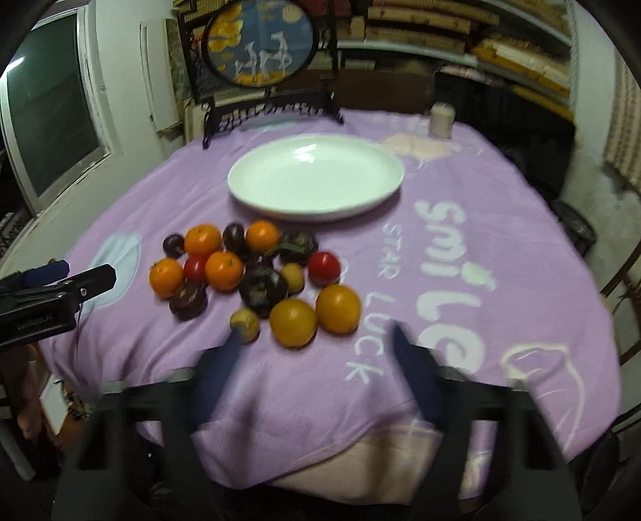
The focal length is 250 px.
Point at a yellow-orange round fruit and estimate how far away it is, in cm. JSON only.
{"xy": [293, 323], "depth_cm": 17.2}
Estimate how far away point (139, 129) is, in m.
1.010
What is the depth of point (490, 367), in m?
0.151
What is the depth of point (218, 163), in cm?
44.1
